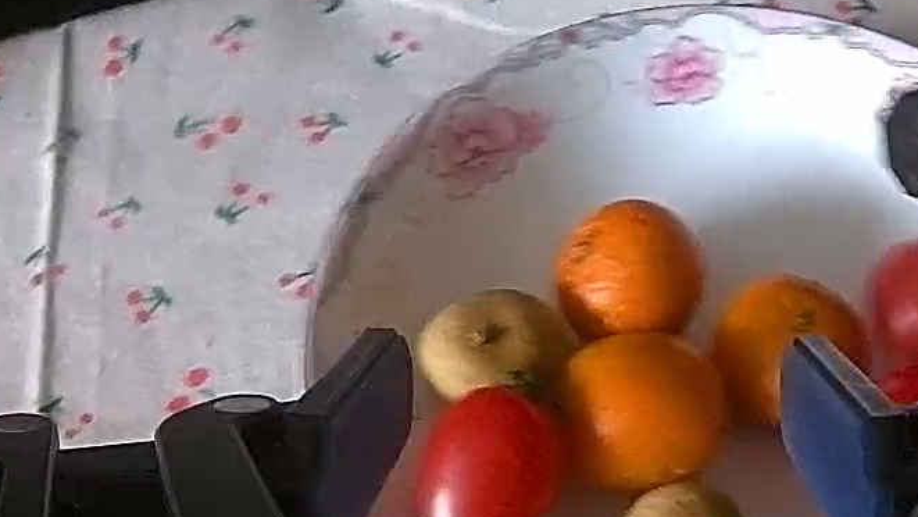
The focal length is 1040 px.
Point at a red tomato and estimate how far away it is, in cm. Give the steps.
Position in the image: (493, 462)
Opposite edges: (421, 460), (555, 496)
Apparent size = √((555 - 421)² + (496 - 460)²) = 139 px
True size ≈ 2.5 cm
Distance from the camera = focal length · true size / apparent size = 1040 · 2.5 / 139 = 18.7 cm
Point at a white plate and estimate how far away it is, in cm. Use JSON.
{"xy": [740, 116], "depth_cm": 26.2}
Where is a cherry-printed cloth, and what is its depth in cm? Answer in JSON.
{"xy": [85, 223], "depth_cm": 24.9}
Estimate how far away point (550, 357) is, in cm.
20.0
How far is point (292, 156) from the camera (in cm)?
26.8
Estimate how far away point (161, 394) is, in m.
0.220
